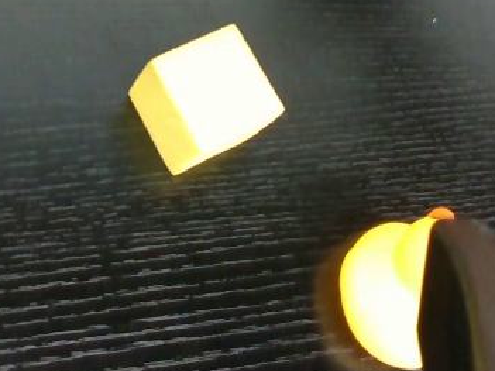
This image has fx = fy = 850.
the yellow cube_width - 0.050m.
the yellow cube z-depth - 0.296m.
